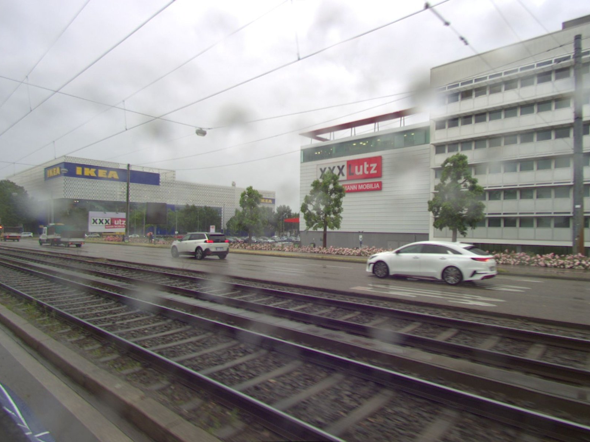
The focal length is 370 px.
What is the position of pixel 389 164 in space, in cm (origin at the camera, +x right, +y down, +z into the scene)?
(1971, -1160, 7645)

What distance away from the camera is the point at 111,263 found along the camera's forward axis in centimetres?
1898

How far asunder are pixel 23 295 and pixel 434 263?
38.9 feet

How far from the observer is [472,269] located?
37.8 ft

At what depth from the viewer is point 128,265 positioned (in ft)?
60.7

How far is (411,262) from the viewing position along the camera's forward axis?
12889mm

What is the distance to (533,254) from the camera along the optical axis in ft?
61.3

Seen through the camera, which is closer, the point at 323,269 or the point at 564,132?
the point at 323,269

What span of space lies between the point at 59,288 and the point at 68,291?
928 millimetres

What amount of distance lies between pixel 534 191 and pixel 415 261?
4002 centimetres

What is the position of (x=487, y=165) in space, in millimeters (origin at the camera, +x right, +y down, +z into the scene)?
(25228, -7081, 47594)

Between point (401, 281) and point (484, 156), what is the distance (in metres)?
42.1

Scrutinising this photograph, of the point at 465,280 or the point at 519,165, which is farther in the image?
the point at 519,165

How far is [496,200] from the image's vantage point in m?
46.8

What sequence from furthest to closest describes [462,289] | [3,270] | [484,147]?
1. [484,147]
2. [3,270]
3. [462,289]

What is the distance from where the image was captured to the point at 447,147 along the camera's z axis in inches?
2025

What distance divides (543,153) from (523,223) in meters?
8.44

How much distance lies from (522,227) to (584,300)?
41029 mm

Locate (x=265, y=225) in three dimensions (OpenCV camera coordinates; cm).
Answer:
(-331, 47, 4167)

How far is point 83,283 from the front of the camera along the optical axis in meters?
12.1

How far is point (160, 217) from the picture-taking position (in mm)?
48349

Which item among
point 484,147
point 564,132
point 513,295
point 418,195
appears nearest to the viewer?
point 513,295
